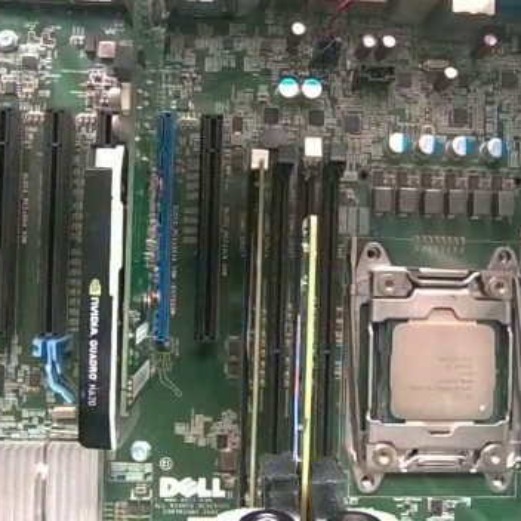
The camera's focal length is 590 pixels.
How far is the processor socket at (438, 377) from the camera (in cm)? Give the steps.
Physical size ≈ 8.3 cm
Edges: (438, 270), (438, 472)
Size in the image = 472 - 270 = 202 px
Distance = focal length · physical size / size in the image = 590 · 8.3 / 202 = 24.2 cm
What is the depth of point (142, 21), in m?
0.175
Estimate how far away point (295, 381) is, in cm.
23.8
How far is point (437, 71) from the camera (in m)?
0.245
